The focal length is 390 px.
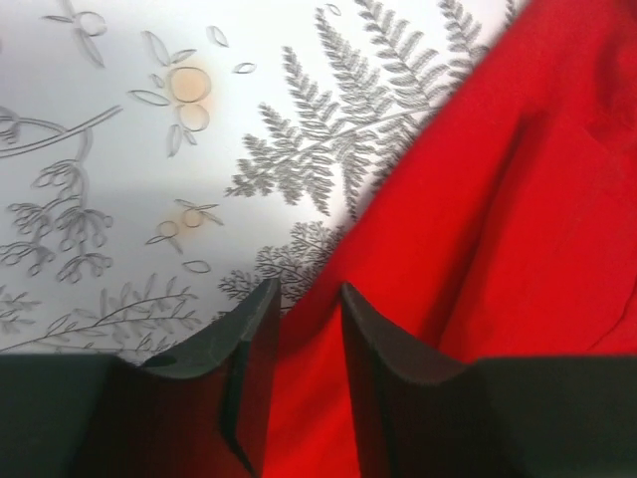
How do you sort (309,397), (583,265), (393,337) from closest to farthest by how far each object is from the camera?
(393,337) → (309,397) → (583,265)

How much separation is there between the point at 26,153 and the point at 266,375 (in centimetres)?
9.5

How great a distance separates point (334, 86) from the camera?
14.2cm

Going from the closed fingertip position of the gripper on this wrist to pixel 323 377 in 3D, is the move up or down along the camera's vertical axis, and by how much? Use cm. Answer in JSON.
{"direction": "down", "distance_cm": 3.7}

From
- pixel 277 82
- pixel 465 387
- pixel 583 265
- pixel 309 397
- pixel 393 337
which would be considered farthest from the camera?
pixel 583 265

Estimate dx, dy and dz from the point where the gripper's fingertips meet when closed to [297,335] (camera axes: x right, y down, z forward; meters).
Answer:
(-0.004, 0.018, 0.001)

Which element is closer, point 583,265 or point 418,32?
point 418,32

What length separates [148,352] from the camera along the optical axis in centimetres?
13.9

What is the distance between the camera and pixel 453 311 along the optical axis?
0.566ft

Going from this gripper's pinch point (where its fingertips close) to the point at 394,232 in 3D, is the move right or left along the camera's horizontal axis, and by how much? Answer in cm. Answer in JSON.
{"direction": "right", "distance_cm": 3.5}

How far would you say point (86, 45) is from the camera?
0.111 m

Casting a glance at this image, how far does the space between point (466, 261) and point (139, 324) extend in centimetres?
13.6

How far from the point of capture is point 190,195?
13.2 centimetres

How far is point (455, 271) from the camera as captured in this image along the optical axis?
6.82 inches

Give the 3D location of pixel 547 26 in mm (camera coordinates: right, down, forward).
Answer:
(101, -92, 165)

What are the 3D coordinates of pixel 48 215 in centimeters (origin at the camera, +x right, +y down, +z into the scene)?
(-8.0, -0.8, 11.7)

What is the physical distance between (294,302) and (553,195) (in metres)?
0.124

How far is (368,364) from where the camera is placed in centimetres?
8.0

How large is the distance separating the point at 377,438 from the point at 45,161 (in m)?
0.117

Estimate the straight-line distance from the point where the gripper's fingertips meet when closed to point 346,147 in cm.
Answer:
5.6

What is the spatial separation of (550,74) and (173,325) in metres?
0.189

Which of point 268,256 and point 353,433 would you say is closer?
point 268,256

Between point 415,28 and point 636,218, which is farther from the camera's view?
point 636,218

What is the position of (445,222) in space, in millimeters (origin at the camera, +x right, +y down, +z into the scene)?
(57, -9, 165)

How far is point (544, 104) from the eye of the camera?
0.560ft

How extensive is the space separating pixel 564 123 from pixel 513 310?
0.276 ft

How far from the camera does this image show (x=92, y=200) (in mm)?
121
